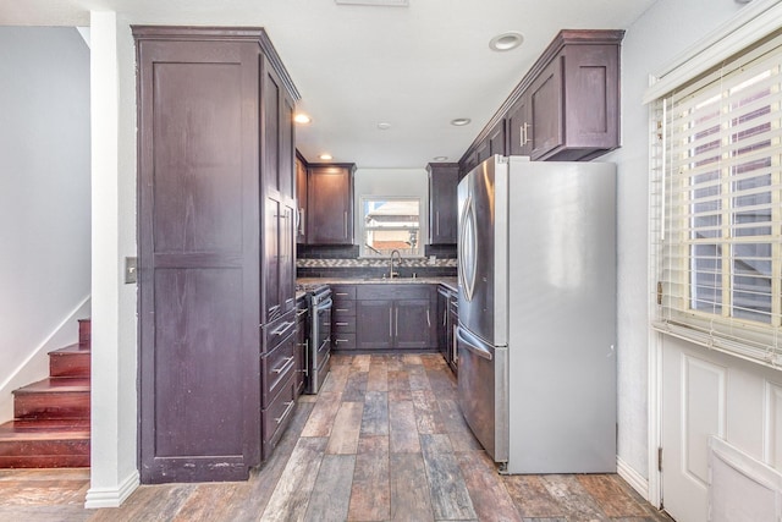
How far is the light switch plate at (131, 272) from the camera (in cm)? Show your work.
Endpoints: (131, 256), (130, 284)
Physical span ≈ 14.1 cm
Span in pixels = √((131 - 130)² + (284 - 256)²) = 28 px
Focal length ≈ 360 px
Depth = focal length · physical span / span in pixels = 360 · 14.1 / 28 = 181.3 cm
